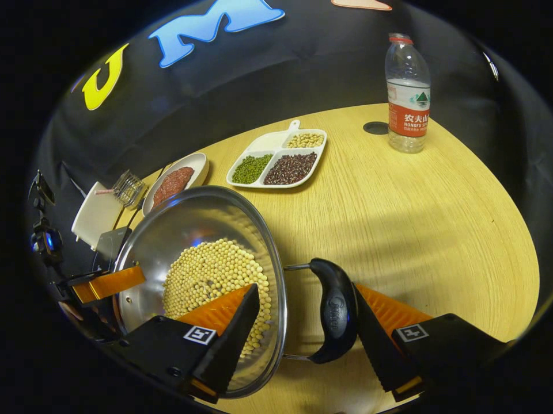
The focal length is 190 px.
depth of pixel (332, 136)
=> 13 inches
Estimate the distance from the camera to pixel (430, 238).
=> 6 inches
Please report how much more distance separates the camera from pixel (351, 236) than from pixel (364, 306).
=> 4 inches
Is pixel (280, 290) or is pixel (398, 95) the farther one from the camera?
=> Pixel (398, 95)
Taking depth into account, what's the distance between pixel (294, 186) and pixel (351, 236)?
=> 4 inches
What distance is pixel (294, 186) from the camera at?
=> 10 inches
Estimate the true distance between pixel (332, 136) and pixel (398, 95).
=> 7 inches
